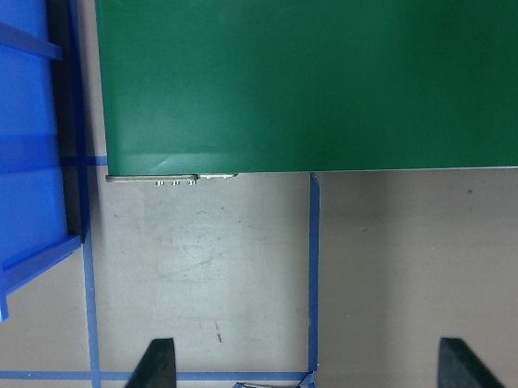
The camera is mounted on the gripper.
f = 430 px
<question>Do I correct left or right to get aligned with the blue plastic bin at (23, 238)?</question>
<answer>left</answer>
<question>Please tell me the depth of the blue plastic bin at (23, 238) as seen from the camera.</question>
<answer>It's roughly 0.369 metres from the lens.</answer>
